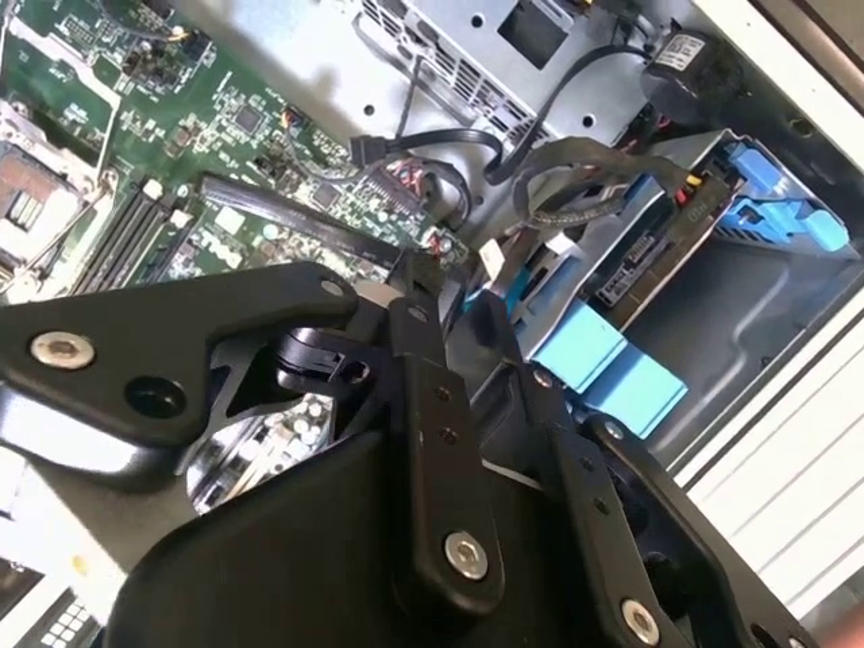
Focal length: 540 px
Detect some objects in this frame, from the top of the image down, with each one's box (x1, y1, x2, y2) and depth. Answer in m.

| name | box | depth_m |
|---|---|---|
| green motherboard | [0, 0, 464, 296] | 0.292 |
| black cable | [351, 12, 466, 123] | 0.297 |
| black cable | [351, 45, 651, 186] | 0.275 |
| black cable | [513, 138, 690, 228] | 0.136 |
| black cable | [418, 158, 473, 232] | 0.294 |
| black cable | [198, 173, 400, 269] | 0.171 |
| black cable | [531, 196, 626, 230] | 0.191 |
| black cable | [489, 228, 540, 298] | 0.218 |

